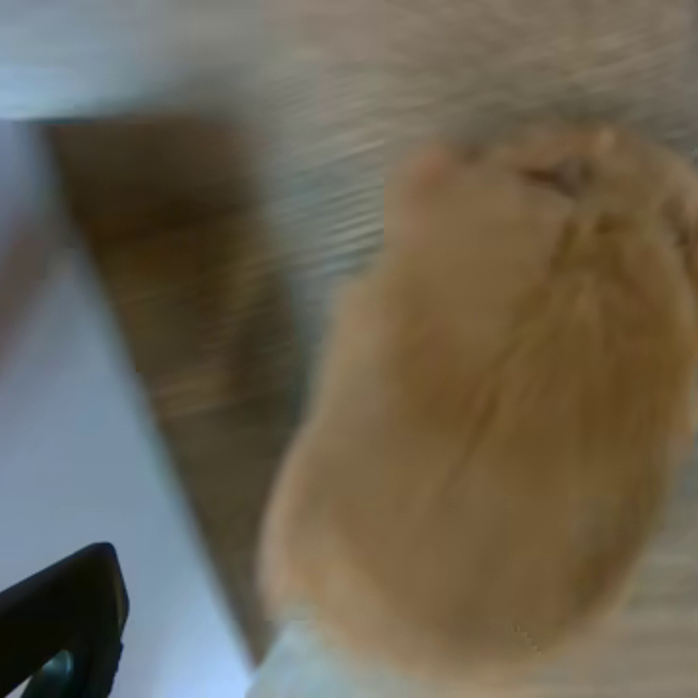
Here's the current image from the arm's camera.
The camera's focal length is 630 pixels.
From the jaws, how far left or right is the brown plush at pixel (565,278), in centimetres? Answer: 3 cm to the right
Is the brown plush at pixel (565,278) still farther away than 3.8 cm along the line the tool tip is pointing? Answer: yes
